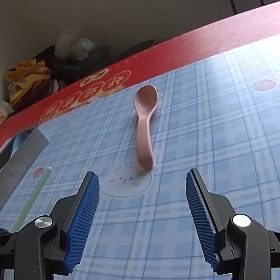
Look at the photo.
Any idea how far the pink spoon located at (x=144, y=125) is from the spot at pixel (x=214, y=156)?
0.092 meters

Any idea how far the spot at pixel (x=133, y=167) is from the spot at pixel (x=105, y=0)?
1.197 meters

Any idea how far the spot at pixel (x=70, y=254) is from the spot at pixel (x=130, y=274)?
0.102 meters

Any idea how far the spot at pixel (x=122, y=68) is from the spot at pixel (x=2, y=128)?
0.548 meters

